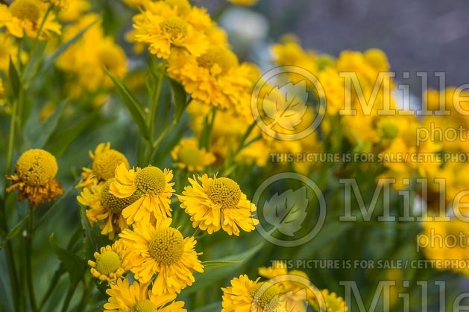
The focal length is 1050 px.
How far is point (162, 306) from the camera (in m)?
0.494
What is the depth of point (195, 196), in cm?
50.8
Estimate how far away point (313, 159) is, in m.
0.700
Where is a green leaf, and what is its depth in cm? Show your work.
Position in the image: (131, 106)
Endpoints: (104, 68), (148, 139)
Size in the image = sqrt((148 - 104)^2 + (139 - 68)^2) = 84 px
Real size ≈ 4.5 cm
Distance from the camera = focal length * real size / size in the image = 1050 * 4.5 / 84 = 56.2 cm
